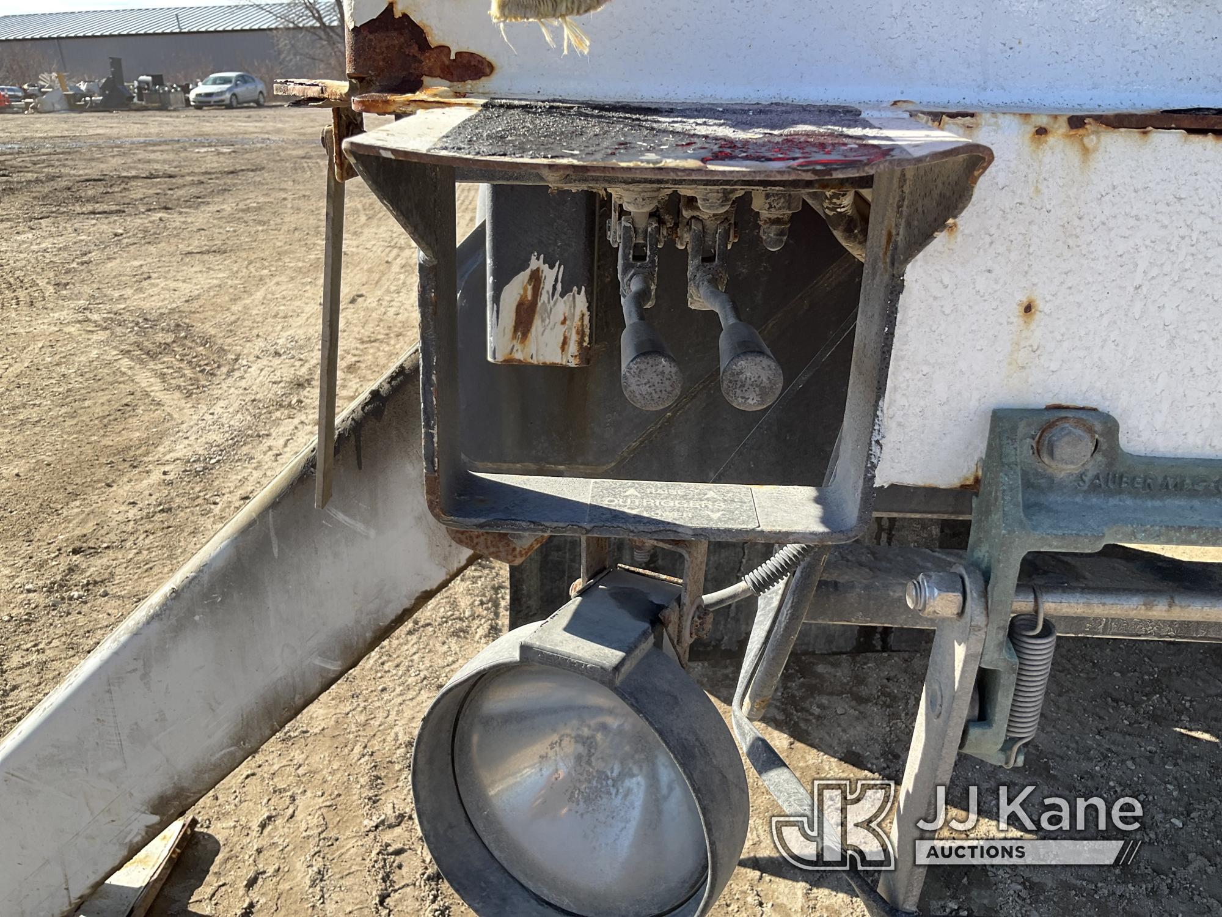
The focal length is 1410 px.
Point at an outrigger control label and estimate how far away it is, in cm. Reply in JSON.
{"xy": [672, 504], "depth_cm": 70.1}
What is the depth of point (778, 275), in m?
0.993
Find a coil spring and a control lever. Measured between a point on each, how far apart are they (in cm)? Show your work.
Coil spring: at (1030, 672), depth: about 72.6 cm
Control lever: at (737, 336), depth: about 68.3 cm
Difference in the image plane: about 22.9 cm
Depth difference = 72.6 - 68.3 = 4.3 cm
Distance = sqrt(difference in the image plane^2 + depth difference^2) = sqrt(22.9^2 + 4.3^2) = 23.3 cm
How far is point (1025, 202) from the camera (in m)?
0.683
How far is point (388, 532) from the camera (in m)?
0.901
